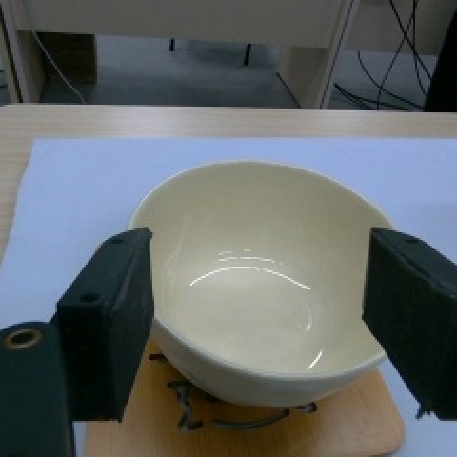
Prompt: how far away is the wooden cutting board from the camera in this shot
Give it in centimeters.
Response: 17.9

